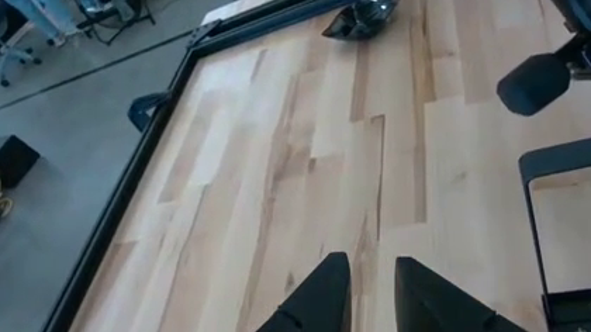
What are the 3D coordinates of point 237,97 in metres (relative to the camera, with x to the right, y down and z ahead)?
(-0.083, -0.099, 0.685)

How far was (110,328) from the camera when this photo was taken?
0.485 metres

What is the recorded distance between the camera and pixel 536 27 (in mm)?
479

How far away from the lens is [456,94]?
0.470 meters

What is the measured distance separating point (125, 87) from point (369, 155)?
126.58 inches

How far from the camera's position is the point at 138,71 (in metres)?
3.469

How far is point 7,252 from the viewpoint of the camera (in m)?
2.589

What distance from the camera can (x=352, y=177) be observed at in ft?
1.516

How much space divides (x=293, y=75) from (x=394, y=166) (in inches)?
10.42

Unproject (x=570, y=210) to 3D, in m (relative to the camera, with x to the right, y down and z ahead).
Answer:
(0.209, 0.033, 0.326)

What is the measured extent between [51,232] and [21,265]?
208 millimetres

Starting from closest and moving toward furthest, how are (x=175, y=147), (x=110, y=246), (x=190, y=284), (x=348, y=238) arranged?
(x=348, y=238) → (x=190, y=284) → (x=110, y=246) → (x=175, y=147)

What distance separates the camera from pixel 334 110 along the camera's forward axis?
21.74 inches

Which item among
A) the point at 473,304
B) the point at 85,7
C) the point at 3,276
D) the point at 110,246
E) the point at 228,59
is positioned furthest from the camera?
the point at 85,7

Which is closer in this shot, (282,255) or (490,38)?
(282,255)

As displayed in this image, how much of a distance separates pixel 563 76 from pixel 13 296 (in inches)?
102.25

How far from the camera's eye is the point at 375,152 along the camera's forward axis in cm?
47.1

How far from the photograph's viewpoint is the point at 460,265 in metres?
0.341

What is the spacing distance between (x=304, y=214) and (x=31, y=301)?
2187 mm

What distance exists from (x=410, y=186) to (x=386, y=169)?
36 millimetres

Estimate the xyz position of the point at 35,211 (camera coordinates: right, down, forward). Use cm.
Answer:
(-150.0, 27.0, 275.2)

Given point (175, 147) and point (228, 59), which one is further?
point (228, 59)

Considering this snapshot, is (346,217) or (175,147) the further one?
(175,147)
